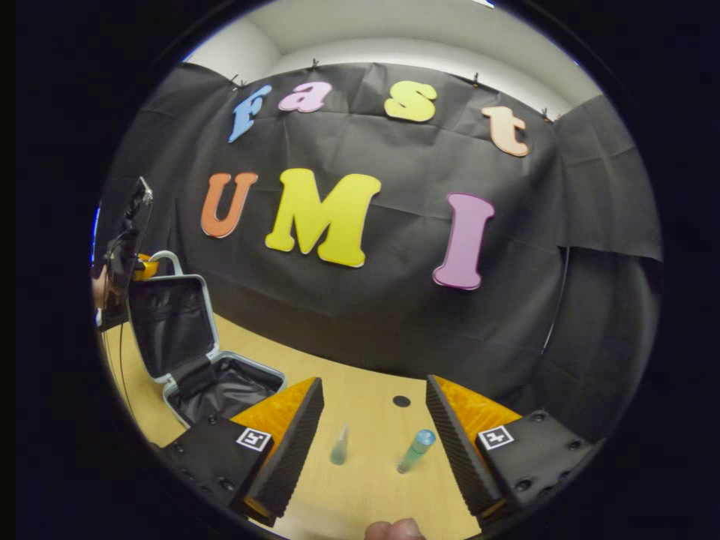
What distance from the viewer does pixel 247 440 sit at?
57 mm

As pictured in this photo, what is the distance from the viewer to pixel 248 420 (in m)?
0.077

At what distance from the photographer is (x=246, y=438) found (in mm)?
58

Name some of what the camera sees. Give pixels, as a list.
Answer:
- capped bottle [415, 450]
- wooden table [361, 480]
- small tube [340, 445]

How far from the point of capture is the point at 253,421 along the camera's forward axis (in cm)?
7.6

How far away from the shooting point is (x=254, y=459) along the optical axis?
1.87 inches
